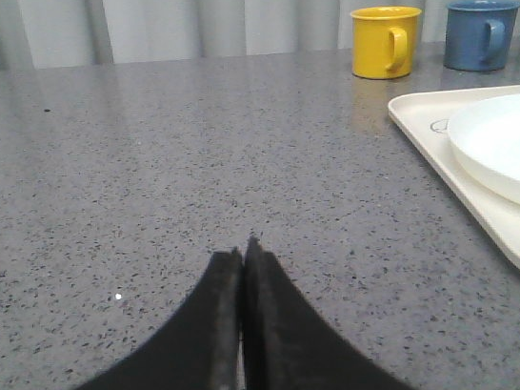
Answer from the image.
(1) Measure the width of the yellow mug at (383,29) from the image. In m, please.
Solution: ~0.067 m
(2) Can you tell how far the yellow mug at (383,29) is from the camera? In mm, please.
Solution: ~510 mm
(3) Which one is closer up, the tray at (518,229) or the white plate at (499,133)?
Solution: the tray
